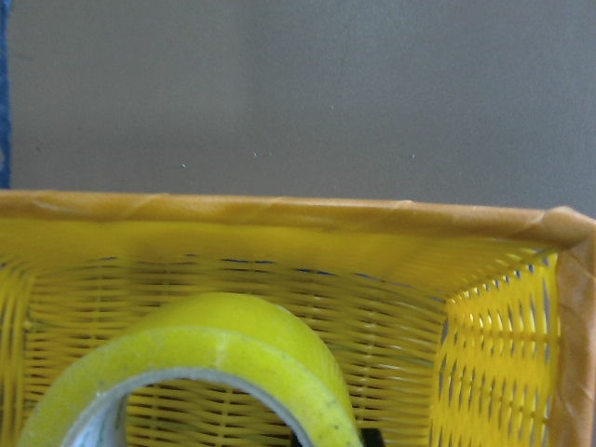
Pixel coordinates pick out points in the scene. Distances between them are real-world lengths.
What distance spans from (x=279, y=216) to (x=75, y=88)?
0.511ft

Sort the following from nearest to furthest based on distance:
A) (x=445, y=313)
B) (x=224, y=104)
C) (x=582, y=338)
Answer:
1. (x=582, y=338)
2. (x=445, y=313)
3. (x=224, y=104)

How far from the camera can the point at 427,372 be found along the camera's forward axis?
204 mm

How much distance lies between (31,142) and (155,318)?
6.66 inches

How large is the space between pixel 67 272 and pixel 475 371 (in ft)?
0.66

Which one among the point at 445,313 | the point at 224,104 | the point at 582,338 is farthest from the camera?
the point at 224,104

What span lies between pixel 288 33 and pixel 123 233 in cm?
12.9

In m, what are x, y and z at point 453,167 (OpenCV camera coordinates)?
(0.076, -0.027, 0.212)

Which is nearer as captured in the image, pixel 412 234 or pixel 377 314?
pixel 412 234

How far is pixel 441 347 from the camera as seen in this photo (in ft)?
0.67

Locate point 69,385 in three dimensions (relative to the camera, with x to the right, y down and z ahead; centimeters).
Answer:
(-6.0, 4.3, 11.2)

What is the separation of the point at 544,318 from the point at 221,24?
7.92 inches

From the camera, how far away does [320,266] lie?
0.20 meters

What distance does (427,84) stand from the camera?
0.700ft

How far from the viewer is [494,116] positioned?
21.0 cm

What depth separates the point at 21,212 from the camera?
162 mm

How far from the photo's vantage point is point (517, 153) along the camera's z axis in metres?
0.21

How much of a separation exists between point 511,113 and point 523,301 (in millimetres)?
96

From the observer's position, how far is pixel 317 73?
21.9 cm

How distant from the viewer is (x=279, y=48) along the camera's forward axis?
0.724ft

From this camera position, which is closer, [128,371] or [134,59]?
[128,371]

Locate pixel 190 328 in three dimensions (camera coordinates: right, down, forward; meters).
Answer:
(-0.028, 0.027, 0.111)

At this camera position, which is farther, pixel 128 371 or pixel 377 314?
pixel 377 314
